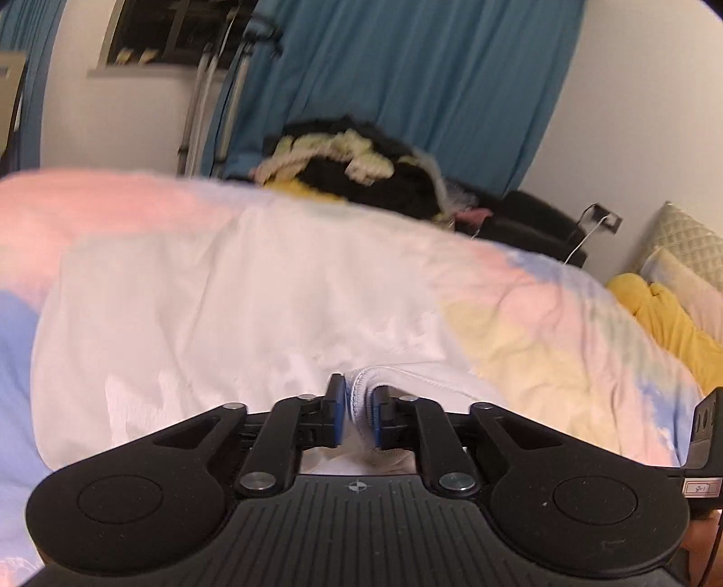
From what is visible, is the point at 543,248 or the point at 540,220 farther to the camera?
the point at 540,220

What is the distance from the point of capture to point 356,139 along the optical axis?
3.970 feet

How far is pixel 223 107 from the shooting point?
978 millimetres

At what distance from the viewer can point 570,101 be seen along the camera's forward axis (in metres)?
1.412

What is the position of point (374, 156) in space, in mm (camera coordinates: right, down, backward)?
(67, -555, -1202)

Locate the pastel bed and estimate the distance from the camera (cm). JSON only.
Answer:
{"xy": [565, 325], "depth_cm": 52.1}

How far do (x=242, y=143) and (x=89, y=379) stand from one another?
4.516ft

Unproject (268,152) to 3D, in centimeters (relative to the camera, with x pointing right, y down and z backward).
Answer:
(-38.4, -65.2, -133.4)

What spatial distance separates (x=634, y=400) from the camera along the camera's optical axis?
0.408m

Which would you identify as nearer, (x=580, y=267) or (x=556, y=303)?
(x=556, y=303)

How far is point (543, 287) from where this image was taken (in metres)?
0.612

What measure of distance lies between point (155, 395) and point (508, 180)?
210.9cm

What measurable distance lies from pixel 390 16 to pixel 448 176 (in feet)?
3.025

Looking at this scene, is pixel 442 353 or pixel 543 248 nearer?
pixel 442 353

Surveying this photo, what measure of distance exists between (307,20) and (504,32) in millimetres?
1030

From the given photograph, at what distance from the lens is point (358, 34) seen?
1.152 m

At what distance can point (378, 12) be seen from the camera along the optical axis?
1.093 meters

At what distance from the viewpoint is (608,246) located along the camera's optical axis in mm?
1283

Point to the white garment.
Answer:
(235, 316)
